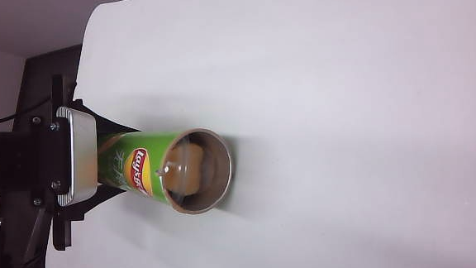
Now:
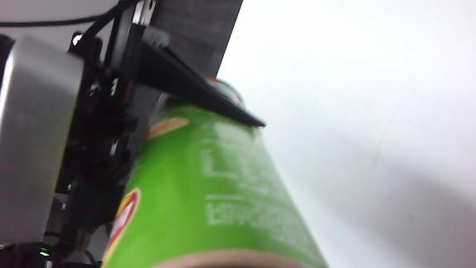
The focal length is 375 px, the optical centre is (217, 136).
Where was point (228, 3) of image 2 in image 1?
hidden
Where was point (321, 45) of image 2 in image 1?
[135, 110]
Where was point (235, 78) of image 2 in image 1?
hidden
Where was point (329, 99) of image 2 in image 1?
hidden
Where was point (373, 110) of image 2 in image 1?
hidden
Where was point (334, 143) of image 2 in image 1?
hidden
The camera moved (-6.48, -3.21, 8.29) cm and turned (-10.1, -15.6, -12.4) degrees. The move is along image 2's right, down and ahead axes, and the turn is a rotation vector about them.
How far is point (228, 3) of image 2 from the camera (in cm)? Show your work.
Same point in image 1: hidden, so can't triangulate
Estimated depth ~ 197.8 cm
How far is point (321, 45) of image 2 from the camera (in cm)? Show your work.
Same point in image 1: (135, 110)
Lens distortion: small
With the camera's turn undone = (135, 110) rotated by (10.1, 15.6, 12.4) degrees = (252, 37)
Shift in x = 252 - 321 = -69 px
Pixels from centre = 252 - 217 = 35 px
Depth = (focal length * move right - pixels from centre * move ahead) / shift = (375 * (-6.48) - 35 * 8.29) / (-69) = (-2430 - 290.15) / (-69) = -2720.15 / (-69) = 39.4 cm
